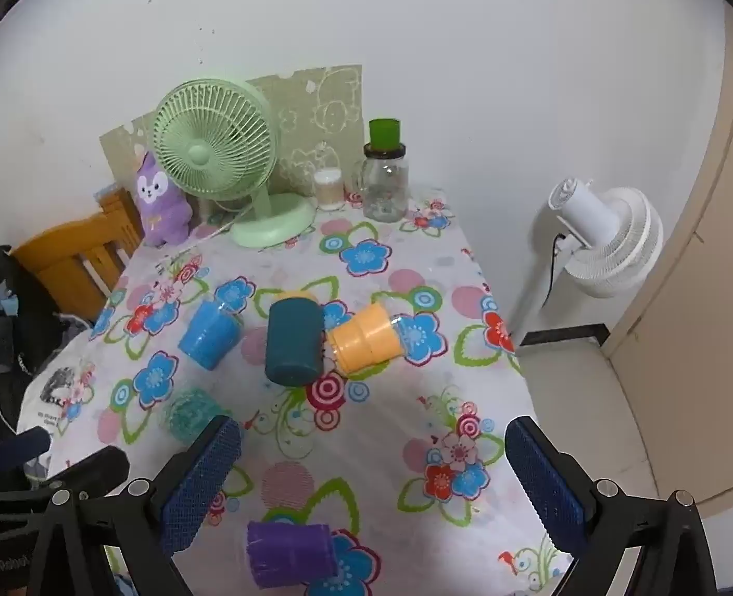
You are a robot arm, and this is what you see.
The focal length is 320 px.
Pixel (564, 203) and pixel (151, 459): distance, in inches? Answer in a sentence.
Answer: Measured point to point, pixel (564, 203) and pixel (151, 459) are 32 inches apart.
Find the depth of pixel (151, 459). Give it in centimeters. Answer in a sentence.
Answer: The z-distance from the camera to pixel (151, 459) is 29 centimeters.
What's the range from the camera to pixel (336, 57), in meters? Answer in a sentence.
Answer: The camera is separated from pixel (336, 57) by 0.47 meters.
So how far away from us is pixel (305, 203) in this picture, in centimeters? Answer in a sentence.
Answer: From the viewpoint of this photo, pixel (305, 203) is 62 centimeters away.
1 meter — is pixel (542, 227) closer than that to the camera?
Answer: Yes.
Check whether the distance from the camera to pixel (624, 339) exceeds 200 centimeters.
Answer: No.
